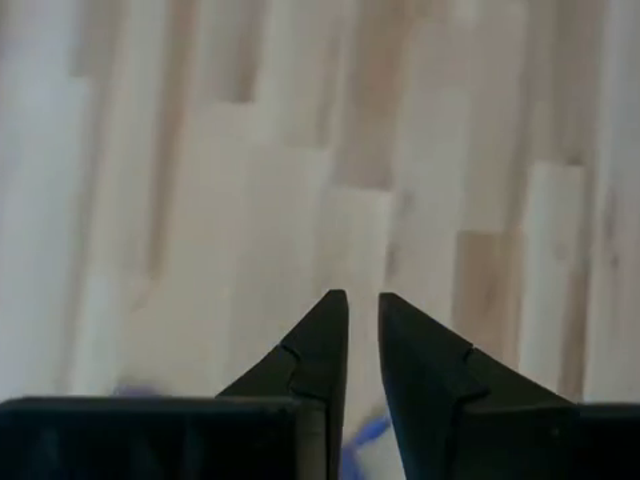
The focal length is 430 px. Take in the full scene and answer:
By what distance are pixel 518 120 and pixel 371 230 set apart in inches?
4.64

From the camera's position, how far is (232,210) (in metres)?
0.26

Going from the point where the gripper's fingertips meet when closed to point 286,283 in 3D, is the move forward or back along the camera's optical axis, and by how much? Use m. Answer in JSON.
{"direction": "forward", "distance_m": 0.149}

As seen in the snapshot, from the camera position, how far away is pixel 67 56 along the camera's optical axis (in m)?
0.27

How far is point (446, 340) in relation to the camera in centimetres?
7.7

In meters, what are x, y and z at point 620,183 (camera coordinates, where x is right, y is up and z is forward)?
(0.191, 0.036, 0.270)

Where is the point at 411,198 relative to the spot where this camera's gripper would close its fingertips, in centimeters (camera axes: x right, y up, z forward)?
(4.5, 4.6, 15.6)

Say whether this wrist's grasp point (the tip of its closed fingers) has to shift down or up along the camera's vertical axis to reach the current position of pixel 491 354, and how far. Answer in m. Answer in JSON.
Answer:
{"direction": "down", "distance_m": 0.049}

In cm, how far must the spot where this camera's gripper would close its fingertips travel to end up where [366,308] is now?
15.1

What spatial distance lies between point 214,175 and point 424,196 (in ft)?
0.42

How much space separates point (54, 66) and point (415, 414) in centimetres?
29.8

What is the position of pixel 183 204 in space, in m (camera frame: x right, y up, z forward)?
(-0.082, 0.021, 0.261)

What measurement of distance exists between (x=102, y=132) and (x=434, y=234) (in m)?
0.21

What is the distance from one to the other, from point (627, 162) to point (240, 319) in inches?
10.32

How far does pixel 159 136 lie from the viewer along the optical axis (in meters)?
0.27

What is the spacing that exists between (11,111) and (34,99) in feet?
0.05

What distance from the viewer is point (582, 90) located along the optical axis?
0.902 feet

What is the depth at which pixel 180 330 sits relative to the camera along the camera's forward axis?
0.25 metres

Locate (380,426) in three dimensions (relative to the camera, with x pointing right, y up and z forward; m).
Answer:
(0.036, -0.110, 0.252)

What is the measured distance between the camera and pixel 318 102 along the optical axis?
0.27m

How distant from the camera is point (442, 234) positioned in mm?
264

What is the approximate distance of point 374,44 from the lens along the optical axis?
274 mm
